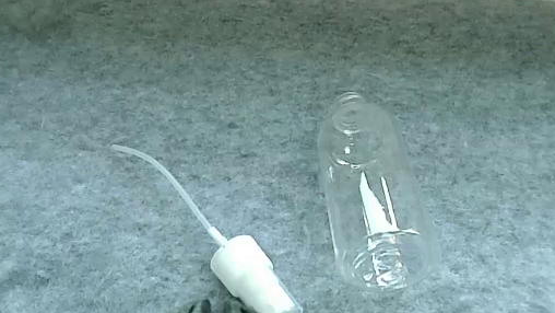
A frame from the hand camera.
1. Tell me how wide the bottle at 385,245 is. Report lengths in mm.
approx. 48 mm
